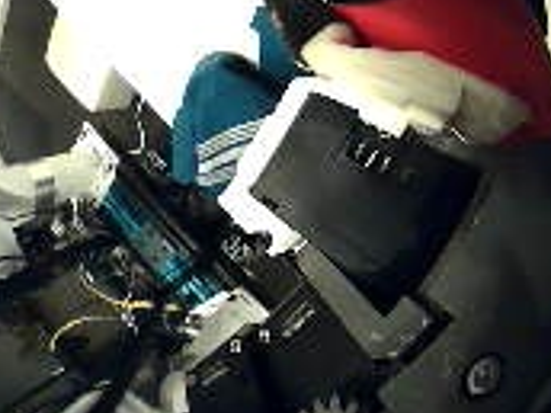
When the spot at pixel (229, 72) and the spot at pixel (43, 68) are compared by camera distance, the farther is the spot at pixel (43, 68).
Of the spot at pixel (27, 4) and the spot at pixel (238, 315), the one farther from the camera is the spot at pixel (27, 4).
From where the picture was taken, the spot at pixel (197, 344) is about 43.6 cm away.
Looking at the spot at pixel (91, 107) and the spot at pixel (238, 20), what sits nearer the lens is the spot at pixel (238, 20).
